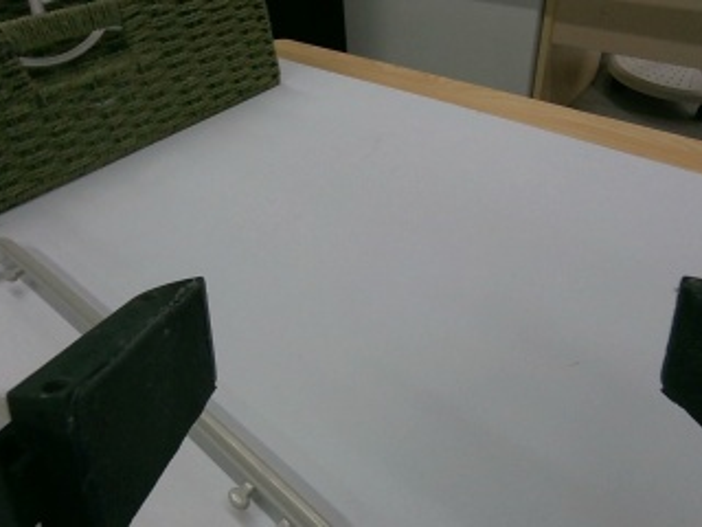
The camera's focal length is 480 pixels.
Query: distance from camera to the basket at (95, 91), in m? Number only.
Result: 0.411
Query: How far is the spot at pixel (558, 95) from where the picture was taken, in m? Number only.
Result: 1.560
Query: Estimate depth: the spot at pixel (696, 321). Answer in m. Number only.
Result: 0.078
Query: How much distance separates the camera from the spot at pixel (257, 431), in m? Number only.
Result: 0.233
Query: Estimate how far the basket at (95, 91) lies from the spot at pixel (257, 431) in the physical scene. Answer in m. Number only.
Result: 0.329
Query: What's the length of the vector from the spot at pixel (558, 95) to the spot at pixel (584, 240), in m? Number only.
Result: 1.481
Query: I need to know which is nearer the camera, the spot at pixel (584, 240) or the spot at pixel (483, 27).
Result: spot at pixel (584, 240)
